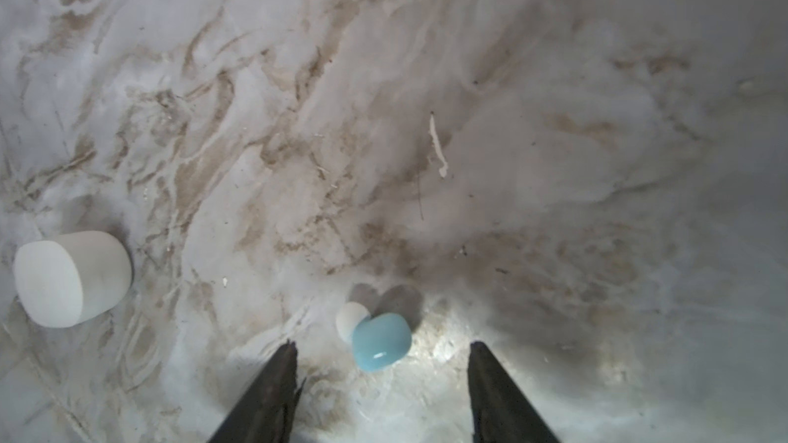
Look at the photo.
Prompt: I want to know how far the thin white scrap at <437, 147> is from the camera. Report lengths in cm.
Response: 10.6 cm

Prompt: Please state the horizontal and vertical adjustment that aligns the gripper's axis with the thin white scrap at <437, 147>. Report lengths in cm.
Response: 1.7 cm to the right, 4.7 cm up

